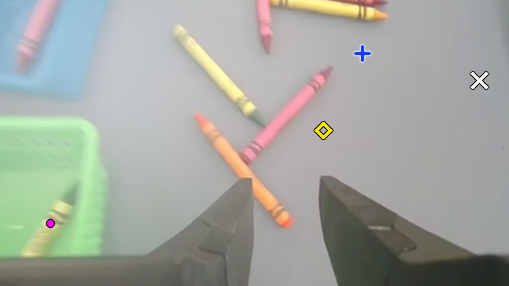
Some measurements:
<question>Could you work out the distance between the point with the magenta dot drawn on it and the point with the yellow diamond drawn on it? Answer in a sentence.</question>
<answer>Measured in 3D, the distance from the point with the magenta dot drawn on it to the point with the yellow diamond drawn on it is 17 cm.</answer>
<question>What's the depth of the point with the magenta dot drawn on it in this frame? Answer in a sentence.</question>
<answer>The depth of the point with the magenta dot drawn on it is 17 cm.</answer>
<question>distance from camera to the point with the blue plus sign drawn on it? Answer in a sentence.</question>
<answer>The distance from the camera to the point with the blue plus sign drawn on it comes out to 23 cm.</answer>
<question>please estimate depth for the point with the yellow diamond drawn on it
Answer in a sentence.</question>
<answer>Judging by eye, the point with the yellow diamond drawn on it is 21 cm from the camera.</answer>
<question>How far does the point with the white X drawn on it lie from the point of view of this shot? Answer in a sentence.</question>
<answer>The point with the white X drawn on it sits 24 cm from the camera.</answer>
